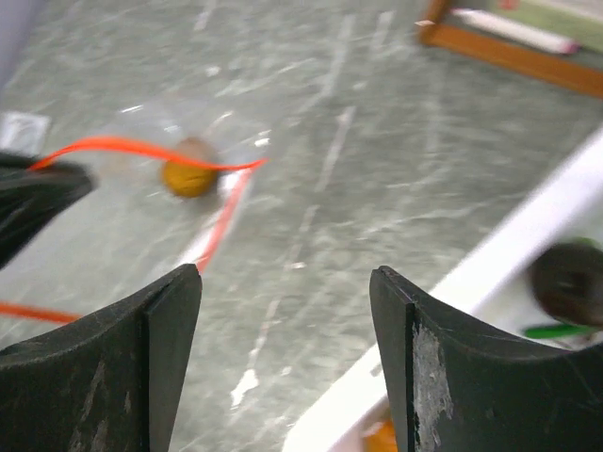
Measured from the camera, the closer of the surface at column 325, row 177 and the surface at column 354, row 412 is the surface at column 354, row 412.
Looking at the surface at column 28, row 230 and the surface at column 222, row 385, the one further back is the surface at column 222, row 385.
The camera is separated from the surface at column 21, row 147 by 542 mm.
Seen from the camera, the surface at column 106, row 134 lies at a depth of 511 mm.
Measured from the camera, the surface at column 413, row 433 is 95 mm away.
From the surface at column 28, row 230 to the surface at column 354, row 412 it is 213 mm.
